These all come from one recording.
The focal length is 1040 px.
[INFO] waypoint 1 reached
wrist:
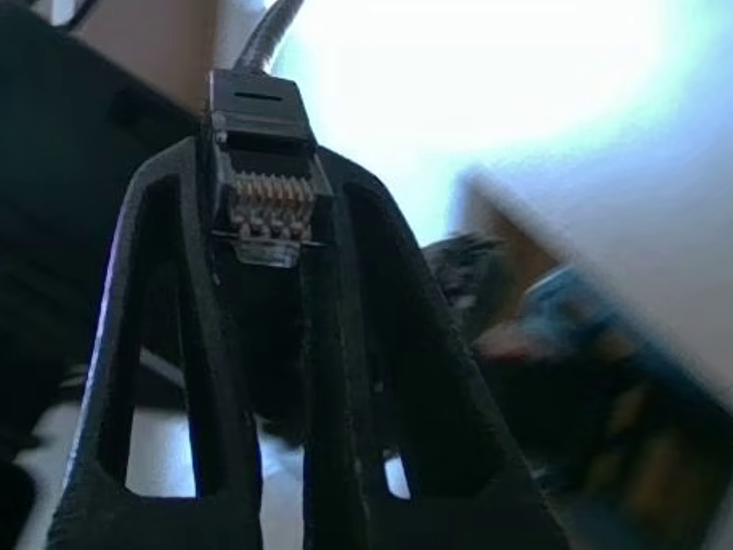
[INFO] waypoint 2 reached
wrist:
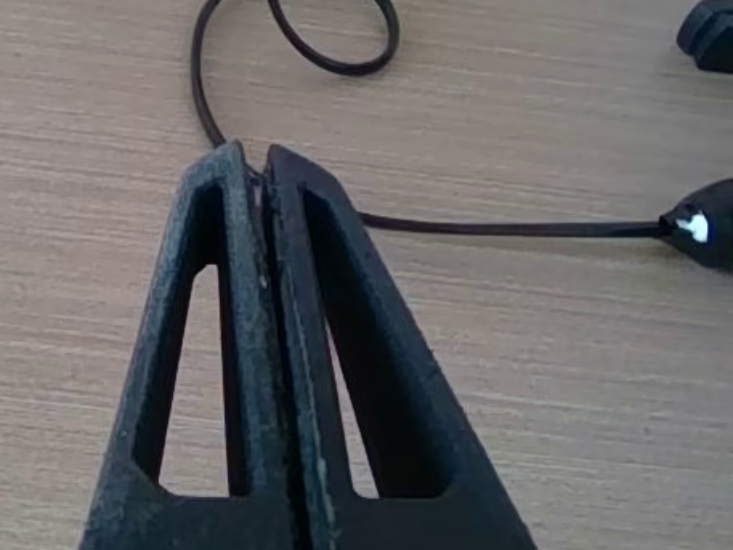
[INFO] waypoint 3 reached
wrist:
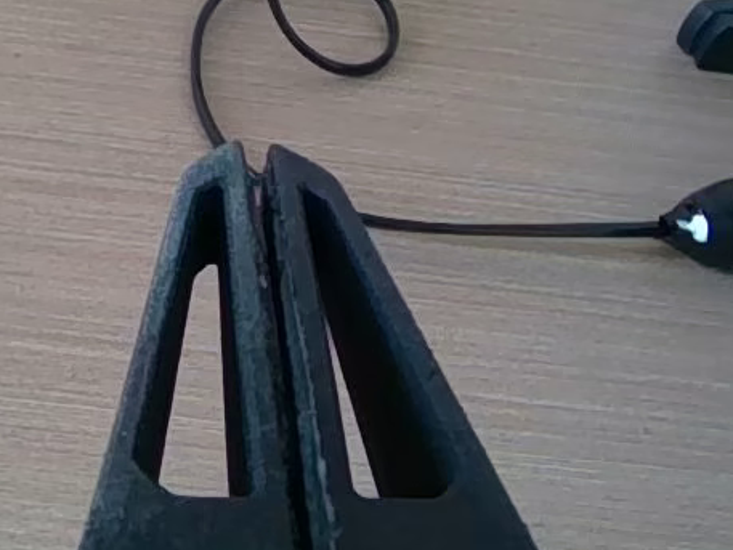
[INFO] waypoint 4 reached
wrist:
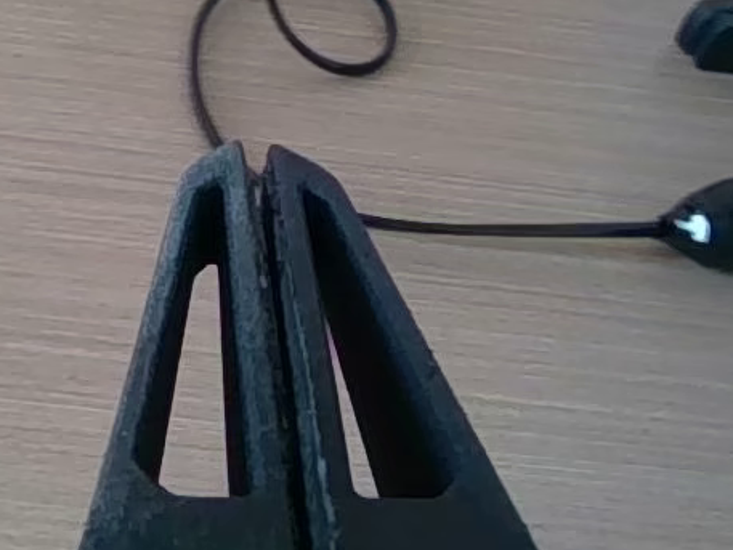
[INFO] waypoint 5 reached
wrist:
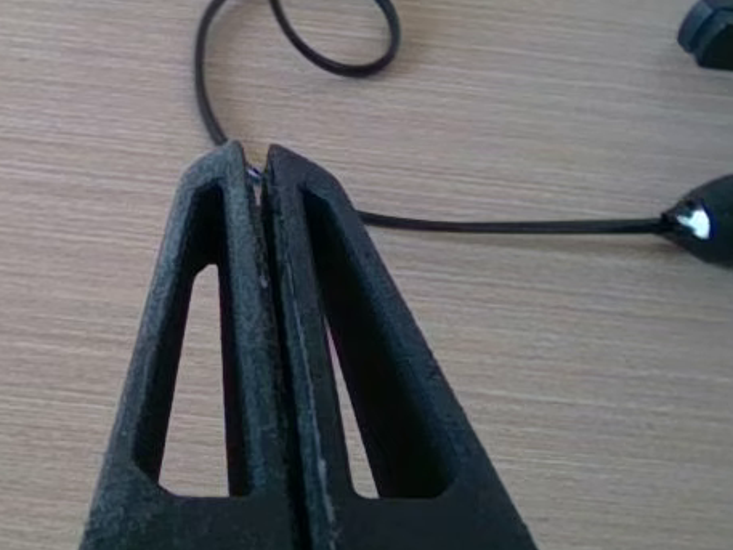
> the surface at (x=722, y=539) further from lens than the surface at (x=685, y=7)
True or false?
false
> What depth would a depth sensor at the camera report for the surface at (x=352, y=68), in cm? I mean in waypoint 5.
35.4 cm
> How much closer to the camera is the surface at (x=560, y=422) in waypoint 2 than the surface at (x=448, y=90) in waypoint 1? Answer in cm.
48.7 cm
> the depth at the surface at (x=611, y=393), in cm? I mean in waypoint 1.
69.8 cm
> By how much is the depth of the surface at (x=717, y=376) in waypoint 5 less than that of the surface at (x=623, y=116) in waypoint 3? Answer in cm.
5.9 cm
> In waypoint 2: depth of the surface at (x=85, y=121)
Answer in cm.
31.4 cm
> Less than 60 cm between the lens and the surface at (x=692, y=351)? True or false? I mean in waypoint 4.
true
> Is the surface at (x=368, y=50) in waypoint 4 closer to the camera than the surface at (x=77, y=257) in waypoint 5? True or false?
false
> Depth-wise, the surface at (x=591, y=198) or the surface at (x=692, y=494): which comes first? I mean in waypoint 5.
the surface at (x=692, y=494)
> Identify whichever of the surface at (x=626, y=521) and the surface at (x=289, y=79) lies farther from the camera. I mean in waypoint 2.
the surface at (x=289, y=79)
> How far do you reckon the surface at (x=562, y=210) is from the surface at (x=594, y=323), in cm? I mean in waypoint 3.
4.2 cm
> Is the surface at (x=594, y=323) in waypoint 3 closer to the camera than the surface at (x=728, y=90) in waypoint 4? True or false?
true
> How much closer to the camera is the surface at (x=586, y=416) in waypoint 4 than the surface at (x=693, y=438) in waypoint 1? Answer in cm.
33.9 cm
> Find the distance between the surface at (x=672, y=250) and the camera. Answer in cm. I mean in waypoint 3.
34.0 cm
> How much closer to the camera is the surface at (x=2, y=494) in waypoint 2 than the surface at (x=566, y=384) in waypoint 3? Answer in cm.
6.2 cm
